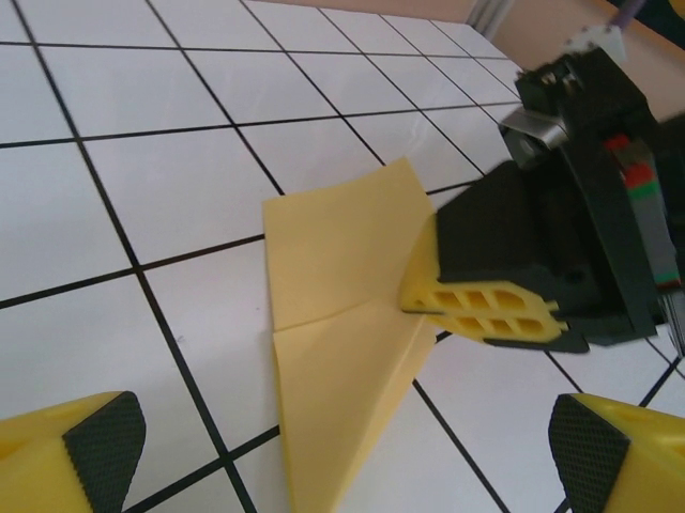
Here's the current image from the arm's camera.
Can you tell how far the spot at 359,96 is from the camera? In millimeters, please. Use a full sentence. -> Seen from the camera, the spot at 359,96 lies at a depth of 393 millimetres.
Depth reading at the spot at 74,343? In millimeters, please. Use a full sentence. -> The range from the camera to the spot at 74,343 is 175 millimetres.
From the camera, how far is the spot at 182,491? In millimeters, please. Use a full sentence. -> The spot at 182,491 has a depth from the camera of 157 millimetres.
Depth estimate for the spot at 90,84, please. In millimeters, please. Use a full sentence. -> The picture puts the spot at 90,84 at a depth of 277 millimetres.
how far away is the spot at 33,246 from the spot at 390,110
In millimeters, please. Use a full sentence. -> Measured in 3D, the distance from the spot at 390,110 to the spot at 33,246 is 307 millimetres.
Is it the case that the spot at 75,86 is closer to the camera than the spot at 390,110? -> Yes.
